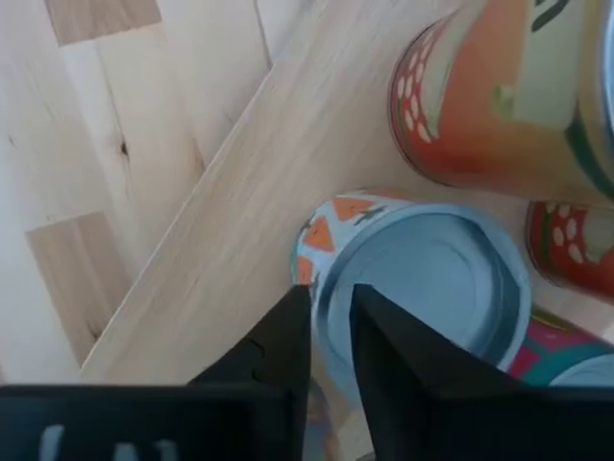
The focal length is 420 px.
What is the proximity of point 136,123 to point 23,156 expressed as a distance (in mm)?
53

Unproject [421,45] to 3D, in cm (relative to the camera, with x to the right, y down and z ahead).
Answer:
(3.9, -6.4, 14.4)

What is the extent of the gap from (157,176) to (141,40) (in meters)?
0.061

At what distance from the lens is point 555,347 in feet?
0.461

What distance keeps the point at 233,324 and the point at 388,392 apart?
0.102 m

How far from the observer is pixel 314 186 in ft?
0.540

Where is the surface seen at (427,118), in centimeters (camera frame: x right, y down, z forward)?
(3.7, -3.4, 12.8)

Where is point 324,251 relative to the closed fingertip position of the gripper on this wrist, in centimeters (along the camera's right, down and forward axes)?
(-0.1, -1.3, 1.3)

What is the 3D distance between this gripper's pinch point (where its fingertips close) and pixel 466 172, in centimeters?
5.7

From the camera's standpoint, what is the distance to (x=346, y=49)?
0.159 meters

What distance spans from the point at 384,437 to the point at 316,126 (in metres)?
0.115

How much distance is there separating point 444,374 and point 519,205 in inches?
5.53

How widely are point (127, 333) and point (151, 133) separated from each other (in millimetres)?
91

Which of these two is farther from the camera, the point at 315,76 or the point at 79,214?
the point at 79,214

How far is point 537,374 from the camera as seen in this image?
136mm

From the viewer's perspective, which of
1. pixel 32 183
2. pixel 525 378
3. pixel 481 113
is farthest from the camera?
pixel 32 183

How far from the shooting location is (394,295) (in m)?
0.121

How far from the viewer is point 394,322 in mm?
81

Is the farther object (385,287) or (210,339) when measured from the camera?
(210,339)

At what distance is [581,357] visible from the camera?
0.441 ft

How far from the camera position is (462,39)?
4.31 inches

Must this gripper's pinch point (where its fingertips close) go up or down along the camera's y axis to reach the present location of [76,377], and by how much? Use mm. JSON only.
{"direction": "down", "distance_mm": 54}

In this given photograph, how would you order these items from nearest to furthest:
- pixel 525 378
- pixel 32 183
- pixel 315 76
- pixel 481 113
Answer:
pixel 481 113 → pixel 525 378 → pixel 315 76 → pixel 32 183

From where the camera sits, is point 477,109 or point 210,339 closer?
point 477,109

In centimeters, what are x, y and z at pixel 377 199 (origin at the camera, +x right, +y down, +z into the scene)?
(2.3, -1.0, 13.6)

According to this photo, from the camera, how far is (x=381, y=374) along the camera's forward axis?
7.8 centimetres

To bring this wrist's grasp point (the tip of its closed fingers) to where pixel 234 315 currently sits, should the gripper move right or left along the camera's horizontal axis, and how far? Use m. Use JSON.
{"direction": "left", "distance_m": 0.035}
